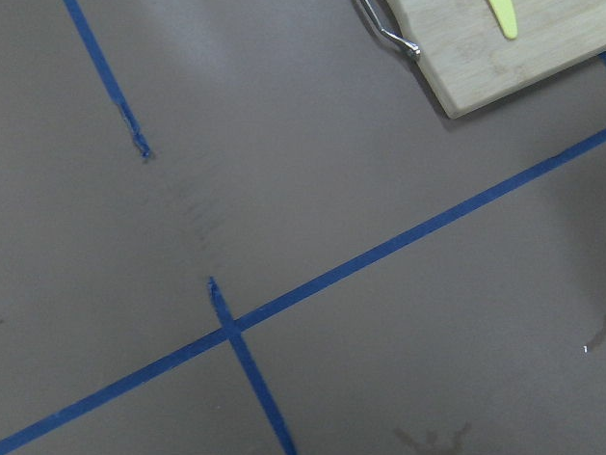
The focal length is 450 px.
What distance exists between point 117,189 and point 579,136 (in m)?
0.385

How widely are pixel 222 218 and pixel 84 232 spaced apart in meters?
0.103

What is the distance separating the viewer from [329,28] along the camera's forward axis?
0.385 meters

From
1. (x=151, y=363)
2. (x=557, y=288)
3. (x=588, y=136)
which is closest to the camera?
(x=151, y=363)

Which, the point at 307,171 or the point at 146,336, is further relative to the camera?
the point at 307,171

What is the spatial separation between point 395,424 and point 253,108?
0.268 metres

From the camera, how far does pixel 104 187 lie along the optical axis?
13.59 inches

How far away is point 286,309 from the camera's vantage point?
1.109ft

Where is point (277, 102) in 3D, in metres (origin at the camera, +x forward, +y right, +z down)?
(0.369, -0.021, -0.103)

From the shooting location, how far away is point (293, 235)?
34.9 centimetres

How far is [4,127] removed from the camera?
348 mm

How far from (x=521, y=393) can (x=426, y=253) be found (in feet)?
0.417

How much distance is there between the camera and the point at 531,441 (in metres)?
0.333

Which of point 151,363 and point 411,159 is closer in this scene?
point 151,363

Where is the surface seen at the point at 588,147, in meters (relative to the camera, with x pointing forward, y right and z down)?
(0.382, 0.244, -0.069)

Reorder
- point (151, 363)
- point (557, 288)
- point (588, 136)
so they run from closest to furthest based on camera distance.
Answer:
point (151, 363) → point (557, 288) → point (588, 136)

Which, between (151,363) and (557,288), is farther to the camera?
(557,288)

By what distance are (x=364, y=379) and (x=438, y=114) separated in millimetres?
224

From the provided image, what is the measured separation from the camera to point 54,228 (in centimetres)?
33.6

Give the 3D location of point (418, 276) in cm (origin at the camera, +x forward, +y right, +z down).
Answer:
(35.0, 9.0, 3.8)

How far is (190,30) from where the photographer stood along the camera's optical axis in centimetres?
37.5

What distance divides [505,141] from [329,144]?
0.149 meters

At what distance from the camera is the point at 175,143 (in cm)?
35.6
